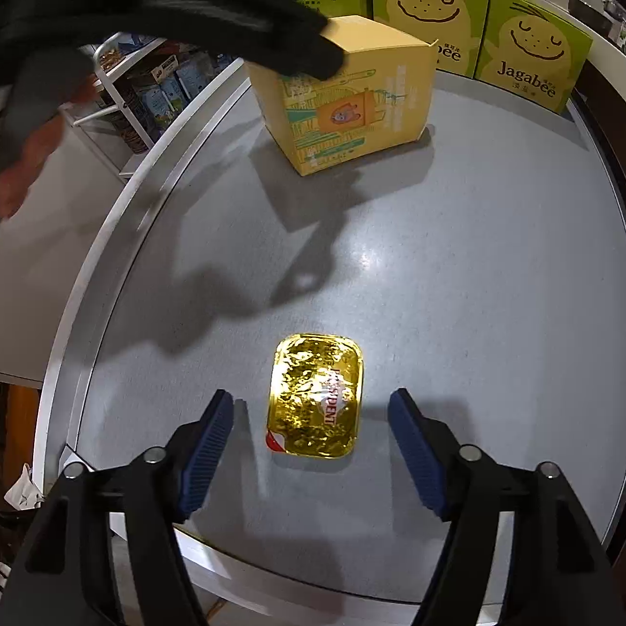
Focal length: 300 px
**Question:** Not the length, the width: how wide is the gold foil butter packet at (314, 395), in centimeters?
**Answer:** Best guess: 3.6 cm.

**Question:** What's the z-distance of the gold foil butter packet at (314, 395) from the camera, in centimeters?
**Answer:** 11.2 cm, roughly.

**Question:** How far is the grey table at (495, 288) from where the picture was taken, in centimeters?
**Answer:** Depth: 13.1 cm.

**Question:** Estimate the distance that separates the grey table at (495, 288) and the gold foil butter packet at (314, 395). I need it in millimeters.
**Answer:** It comes to 105 mm.

